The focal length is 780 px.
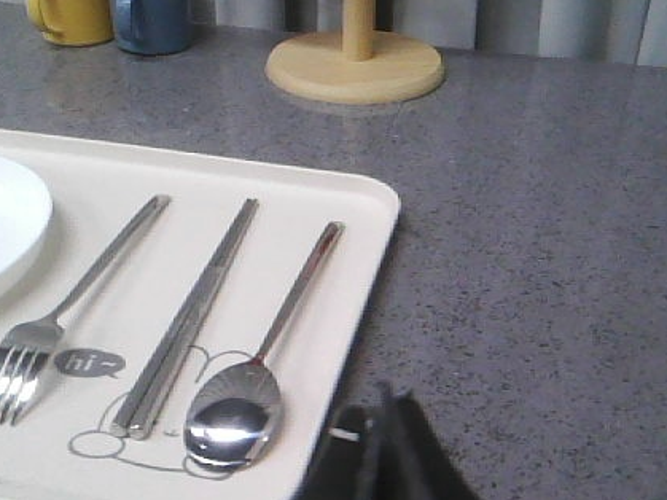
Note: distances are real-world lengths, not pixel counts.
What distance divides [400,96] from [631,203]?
8.16 inches

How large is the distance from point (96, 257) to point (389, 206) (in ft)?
0.542

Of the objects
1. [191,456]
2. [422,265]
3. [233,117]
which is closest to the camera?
[191,456]

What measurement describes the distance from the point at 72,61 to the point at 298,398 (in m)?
0.450

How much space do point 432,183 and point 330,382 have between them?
0.641ft

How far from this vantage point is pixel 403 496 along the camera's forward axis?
0.086 m

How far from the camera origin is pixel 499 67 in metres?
0.673

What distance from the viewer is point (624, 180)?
503 mm

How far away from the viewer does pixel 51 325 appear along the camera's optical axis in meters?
0.356

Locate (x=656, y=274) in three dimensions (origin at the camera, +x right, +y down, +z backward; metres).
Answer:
(0.173, 0.013, -0.415)

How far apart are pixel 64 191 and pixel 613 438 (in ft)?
1.116

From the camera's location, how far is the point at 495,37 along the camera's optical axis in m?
0.710

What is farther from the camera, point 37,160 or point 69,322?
point 37,160

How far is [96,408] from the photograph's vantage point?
33.3 cm

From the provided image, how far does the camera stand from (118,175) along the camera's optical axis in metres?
0.499

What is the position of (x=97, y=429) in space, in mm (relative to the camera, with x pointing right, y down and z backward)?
(-95, 72, -323)

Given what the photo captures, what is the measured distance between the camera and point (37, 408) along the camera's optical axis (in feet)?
1.095

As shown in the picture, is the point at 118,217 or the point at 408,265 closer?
the point at 408,265

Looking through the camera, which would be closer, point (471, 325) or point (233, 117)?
point (471, 325)

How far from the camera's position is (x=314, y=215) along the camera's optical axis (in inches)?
18.14

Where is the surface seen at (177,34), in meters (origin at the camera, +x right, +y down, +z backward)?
(-0.134, -0.186, -0.687)

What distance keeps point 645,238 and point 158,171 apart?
0.299 m

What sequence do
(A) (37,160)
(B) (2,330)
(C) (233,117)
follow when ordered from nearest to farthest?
(B) (2,330) → (A) (37,160) → (C) (233,117)
